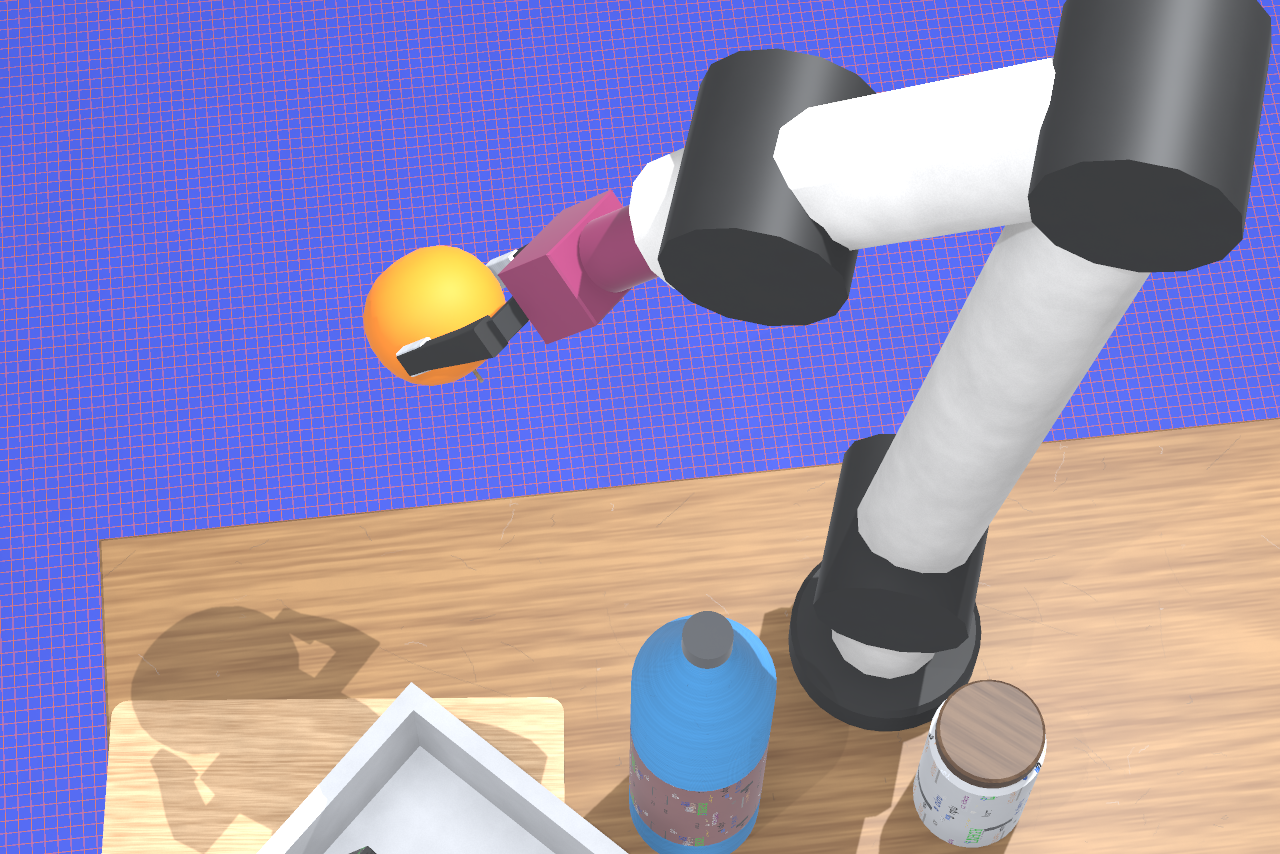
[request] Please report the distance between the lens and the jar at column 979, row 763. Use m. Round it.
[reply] 1.8
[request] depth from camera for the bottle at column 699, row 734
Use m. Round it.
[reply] 1.7
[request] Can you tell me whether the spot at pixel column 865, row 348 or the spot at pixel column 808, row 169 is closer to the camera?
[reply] spot at pixel column 808, row 169
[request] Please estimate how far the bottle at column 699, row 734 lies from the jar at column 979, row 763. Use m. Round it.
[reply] 0.2
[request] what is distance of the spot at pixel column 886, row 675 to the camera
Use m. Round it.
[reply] 2.0
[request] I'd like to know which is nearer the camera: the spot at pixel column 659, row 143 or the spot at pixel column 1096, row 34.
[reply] spot at pixel column 1096, row 34
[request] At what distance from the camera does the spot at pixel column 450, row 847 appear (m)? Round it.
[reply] 2.0
